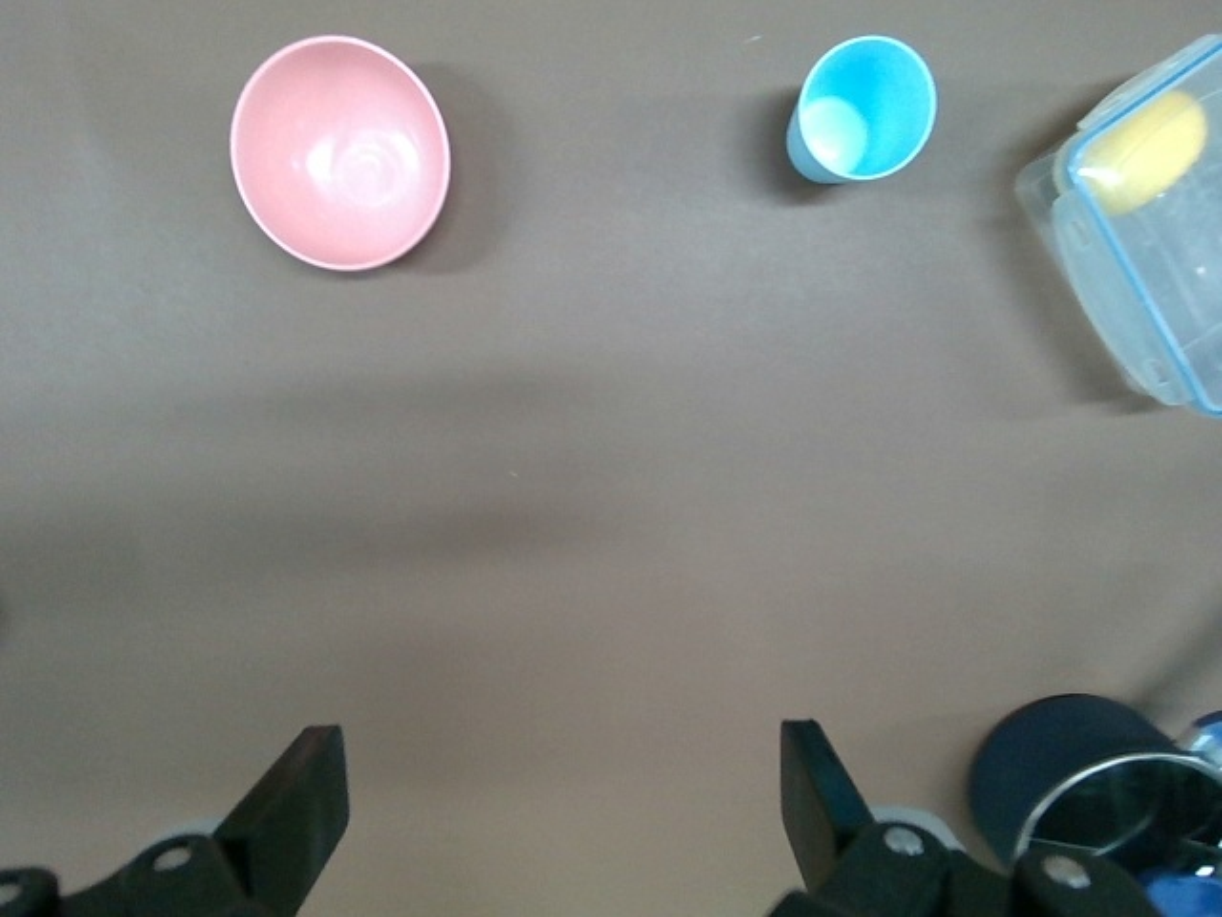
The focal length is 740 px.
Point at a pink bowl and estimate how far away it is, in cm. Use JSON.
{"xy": [337, 138], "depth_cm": 47.8}
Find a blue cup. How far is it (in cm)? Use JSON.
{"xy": [867, 104], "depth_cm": 46.6}
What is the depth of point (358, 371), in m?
0.527
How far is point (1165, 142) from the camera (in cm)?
43.2
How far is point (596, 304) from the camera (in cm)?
51.5
